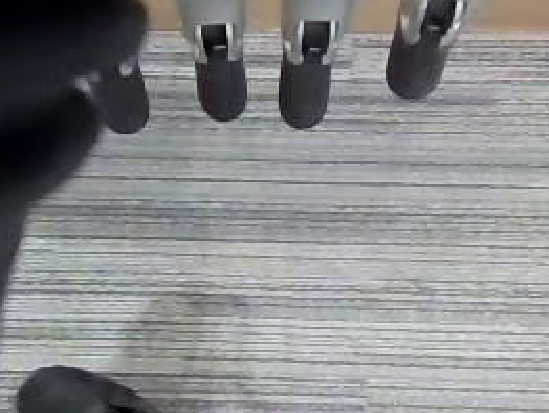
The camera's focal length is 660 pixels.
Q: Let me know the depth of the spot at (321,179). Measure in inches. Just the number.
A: 25.2
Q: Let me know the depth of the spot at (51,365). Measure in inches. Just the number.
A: 22.4
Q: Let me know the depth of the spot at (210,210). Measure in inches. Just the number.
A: 24.5
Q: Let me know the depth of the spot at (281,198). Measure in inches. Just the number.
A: 24.8
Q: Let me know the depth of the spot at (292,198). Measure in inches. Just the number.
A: 24.9
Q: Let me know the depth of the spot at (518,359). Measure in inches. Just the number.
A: 23.6
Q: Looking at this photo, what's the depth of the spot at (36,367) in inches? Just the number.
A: 22.4
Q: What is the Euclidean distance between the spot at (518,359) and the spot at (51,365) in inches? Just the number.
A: 16.1
